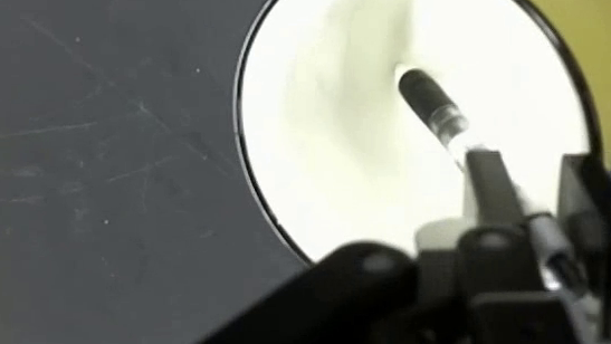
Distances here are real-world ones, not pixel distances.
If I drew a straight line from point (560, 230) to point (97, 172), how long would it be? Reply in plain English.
Roughly 11.5 inches in a straight line.

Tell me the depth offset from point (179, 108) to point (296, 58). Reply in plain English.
Depth difference is -5.5 inches.

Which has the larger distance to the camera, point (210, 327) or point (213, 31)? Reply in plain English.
That's point (210, 327).

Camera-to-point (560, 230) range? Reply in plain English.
Looks like 5.8 inches.

